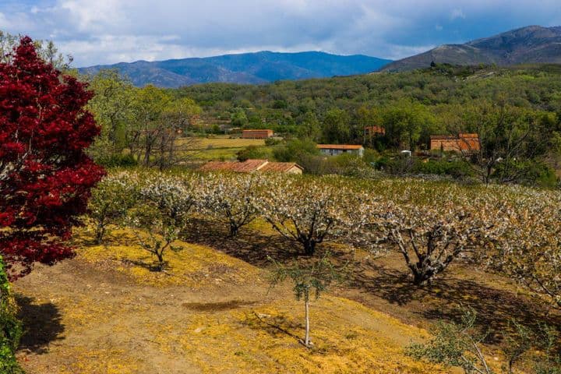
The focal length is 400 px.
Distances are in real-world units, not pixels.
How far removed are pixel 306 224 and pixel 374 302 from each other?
601 centimetres

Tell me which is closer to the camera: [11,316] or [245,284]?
[11,316]

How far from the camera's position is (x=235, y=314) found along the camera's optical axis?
1446 cm

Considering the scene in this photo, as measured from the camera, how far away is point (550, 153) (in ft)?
224

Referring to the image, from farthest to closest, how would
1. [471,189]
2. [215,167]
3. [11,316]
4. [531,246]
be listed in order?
[215,167]
[471,189]
[531,246]
[11,316]

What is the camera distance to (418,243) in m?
20.0

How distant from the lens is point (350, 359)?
11.7m

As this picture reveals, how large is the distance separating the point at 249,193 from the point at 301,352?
13317 millimetres

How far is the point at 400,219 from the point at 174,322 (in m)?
10.6

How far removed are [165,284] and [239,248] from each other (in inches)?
307

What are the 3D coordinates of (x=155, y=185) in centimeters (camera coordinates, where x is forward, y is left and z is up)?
(2541, 794, 12)

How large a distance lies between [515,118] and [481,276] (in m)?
52.0

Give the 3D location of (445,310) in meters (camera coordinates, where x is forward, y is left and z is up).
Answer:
(16.55, -6.81, -5.11)

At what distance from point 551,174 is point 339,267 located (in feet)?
192

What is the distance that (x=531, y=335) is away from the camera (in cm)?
1462

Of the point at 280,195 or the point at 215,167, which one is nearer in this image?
the point at 280,195

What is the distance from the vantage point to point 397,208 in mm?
18359

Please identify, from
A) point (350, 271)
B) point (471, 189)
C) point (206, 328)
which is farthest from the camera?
point (471, 189)

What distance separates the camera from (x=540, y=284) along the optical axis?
1402 centimetres

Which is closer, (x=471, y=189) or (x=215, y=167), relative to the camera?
(x=471, y=189)

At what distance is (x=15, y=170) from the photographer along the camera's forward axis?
9062mm

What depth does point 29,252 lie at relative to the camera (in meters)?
9.15

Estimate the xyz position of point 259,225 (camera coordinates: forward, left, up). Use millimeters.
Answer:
(30422, 1629, -2932)
